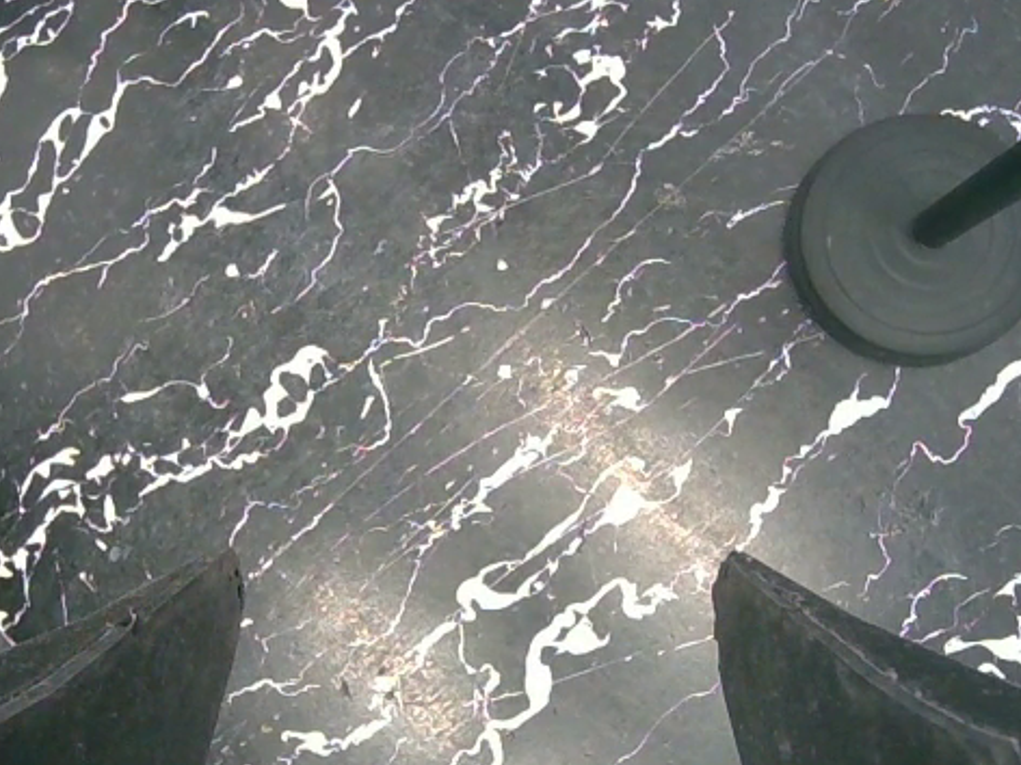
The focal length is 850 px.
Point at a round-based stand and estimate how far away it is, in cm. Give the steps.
Pixel: (900, 301)
Endpoints: (843, 139), (987, 342)
Size in pixels = √((987 - 843)² + (342 - 139)²) = 249 px
True size ≈ 10.7 cm
Distance = focal length × true size / size in pixels = 850 × 10.7 / 249 = 36.5 cm
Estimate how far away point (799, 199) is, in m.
0.37
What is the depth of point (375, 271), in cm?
39.3
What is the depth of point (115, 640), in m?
0.10
